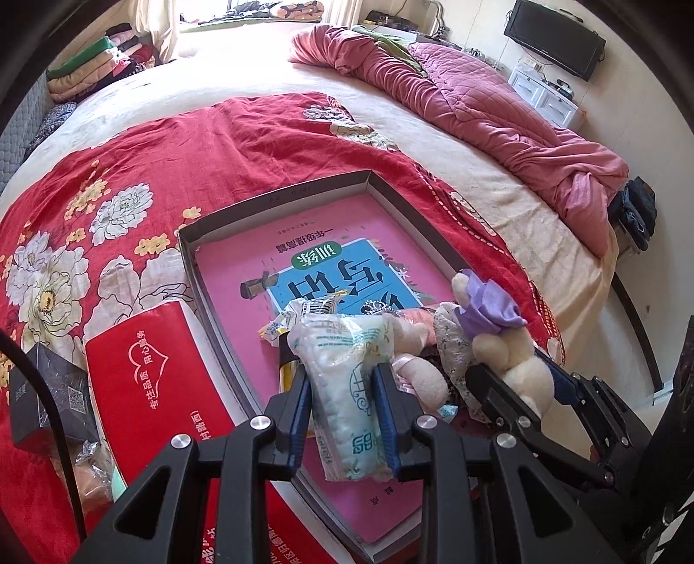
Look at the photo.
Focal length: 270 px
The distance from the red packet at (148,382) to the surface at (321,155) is 33.8 cm.
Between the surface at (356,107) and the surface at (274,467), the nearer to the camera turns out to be the surface at (274,467).
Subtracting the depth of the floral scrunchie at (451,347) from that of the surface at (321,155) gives 15.1 cm.
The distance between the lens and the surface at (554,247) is 36.3 cm.
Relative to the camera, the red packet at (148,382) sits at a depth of 9.6 cm.
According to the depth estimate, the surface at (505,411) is 10.5 cm from the camera.
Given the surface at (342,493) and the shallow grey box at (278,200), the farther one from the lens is the shallow grey box at (278,200).
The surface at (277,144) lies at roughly 32.4 cm from the camera.
